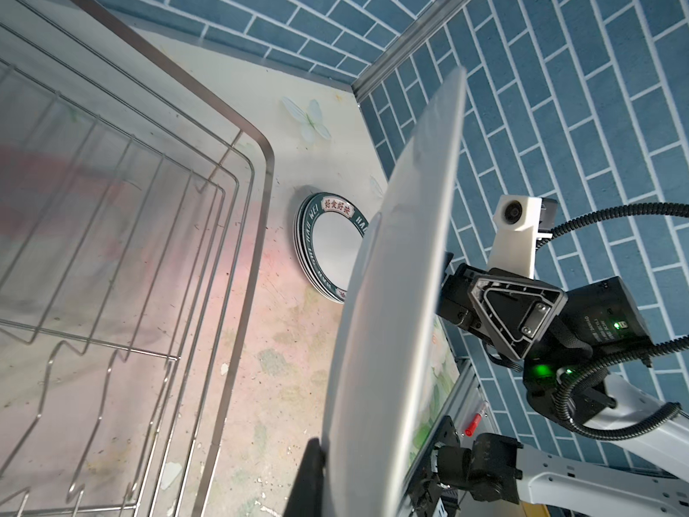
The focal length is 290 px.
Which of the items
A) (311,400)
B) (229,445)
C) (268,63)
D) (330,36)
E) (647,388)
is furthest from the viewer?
(647,388)

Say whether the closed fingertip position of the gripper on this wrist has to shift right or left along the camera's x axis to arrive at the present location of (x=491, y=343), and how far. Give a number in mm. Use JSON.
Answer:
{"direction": "right", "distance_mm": 129}

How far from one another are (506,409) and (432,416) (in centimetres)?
31.2

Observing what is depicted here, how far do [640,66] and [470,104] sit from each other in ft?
0.853

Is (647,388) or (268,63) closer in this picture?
(268,63)

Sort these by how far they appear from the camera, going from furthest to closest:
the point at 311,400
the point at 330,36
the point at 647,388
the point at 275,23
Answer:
the point at 647,388 > the point at 330,36 > the point at 275,23 > the point at 311,400

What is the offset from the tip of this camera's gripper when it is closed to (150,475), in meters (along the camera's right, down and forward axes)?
(-0.168, 0.123, 0.148)

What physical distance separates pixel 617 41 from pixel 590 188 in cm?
22.3

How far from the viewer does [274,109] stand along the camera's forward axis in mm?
508

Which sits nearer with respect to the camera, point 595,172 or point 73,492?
point 73,492

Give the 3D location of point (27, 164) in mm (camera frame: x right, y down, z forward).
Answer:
(-275, -77, 244)

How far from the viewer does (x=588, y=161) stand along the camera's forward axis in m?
0.596

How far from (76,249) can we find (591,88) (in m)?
0.809

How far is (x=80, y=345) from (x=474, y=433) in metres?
0.791

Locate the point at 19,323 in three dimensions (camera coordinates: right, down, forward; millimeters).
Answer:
(-254, 46, 209)

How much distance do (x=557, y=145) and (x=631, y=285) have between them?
0.293 meters

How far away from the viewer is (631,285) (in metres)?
0.597

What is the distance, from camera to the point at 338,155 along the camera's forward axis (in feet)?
2.010

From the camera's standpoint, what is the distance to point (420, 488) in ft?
1.544

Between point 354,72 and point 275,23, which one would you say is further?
point 354,72

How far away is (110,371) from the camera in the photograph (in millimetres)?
239

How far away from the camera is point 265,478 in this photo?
12.09 inches

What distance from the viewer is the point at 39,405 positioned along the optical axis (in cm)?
20.2

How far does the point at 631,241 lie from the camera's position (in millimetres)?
587

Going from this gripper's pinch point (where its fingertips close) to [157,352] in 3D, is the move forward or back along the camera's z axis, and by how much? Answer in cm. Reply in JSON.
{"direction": "forward", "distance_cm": 18.1}

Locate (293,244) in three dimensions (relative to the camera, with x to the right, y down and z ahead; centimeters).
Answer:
(-8.1, -1.6, 44.4)

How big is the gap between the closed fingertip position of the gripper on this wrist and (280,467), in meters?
0.299
